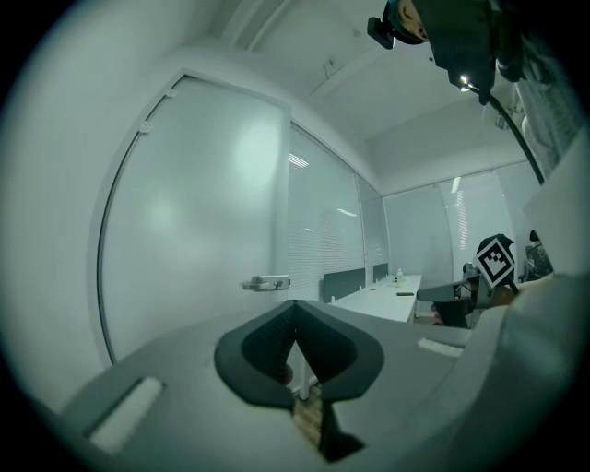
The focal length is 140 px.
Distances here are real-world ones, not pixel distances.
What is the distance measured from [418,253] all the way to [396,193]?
1216 mm

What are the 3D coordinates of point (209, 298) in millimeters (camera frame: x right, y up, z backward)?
(-403, -317, -553)

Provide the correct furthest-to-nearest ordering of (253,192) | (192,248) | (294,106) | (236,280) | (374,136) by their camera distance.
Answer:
(374,136), (294,106), (253,192), (236,280), (192,248)

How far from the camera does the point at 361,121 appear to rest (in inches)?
84.24

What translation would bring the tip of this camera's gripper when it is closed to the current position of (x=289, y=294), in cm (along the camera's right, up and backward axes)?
(-4.4, -35.9, -73.7)

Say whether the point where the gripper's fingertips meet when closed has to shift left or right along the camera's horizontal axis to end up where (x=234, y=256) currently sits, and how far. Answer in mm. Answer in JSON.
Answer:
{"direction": "left", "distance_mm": 317}

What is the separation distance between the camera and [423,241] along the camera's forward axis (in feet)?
6.143

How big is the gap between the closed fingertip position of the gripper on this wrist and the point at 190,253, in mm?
642

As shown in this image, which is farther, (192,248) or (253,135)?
(253,135)

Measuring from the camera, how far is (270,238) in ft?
2.672

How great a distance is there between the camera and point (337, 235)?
127.9 centimetres

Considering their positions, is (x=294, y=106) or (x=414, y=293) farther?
(x=294, y=106)

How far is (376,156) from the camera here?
8.457 ft

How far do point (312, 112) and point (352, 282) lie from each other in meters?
1.989

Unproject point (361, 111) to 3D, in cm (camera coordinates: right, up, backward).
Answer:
(121.7, 220.4, -191.5)

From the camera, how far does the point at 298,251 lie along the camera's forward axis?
939 millimetres

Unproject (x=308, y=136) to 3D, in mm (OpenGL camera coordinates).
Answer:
(129, 940, -1221)

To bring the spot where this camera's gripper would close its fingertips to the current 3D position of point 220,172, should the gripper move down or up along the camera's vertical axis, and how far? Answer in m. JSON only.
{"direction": "up", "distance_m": 0.367}

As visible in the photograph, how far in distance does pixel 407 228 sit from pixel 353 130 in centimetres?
210.5

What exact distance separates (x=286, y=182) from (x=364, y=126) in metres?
2.676

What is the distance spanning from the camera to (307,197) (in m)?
1.075

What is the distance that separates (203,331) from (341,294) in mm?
1059

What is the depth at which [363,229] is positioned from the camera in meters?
1.652

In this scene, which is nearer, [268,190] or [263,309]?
[263,309]

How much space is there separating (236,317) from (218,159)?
0.853 m

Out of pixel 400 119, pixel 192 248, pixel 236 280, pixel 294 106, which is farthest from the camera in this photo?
pixel 400 119

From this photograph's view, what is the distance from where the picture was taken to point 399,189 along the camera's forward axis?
2.252m
